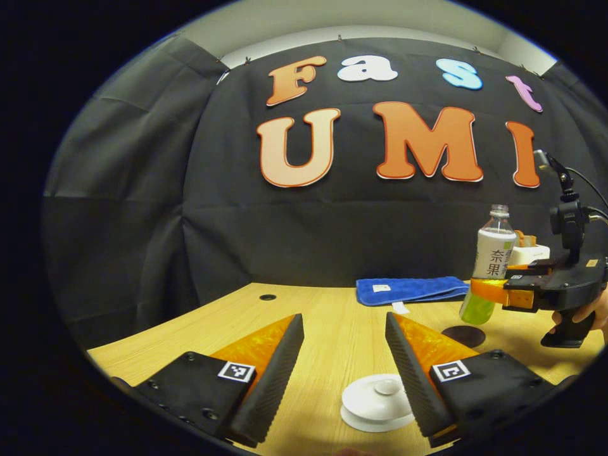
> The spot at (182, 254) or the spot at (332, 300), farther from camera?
Probably the spot at (182, 254).
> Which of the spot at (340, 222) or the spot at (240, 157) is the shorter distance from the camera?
The spot at (340, 222) is closer.
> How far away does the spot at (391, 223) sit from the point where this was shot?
I'd estimate 0.590 metres.
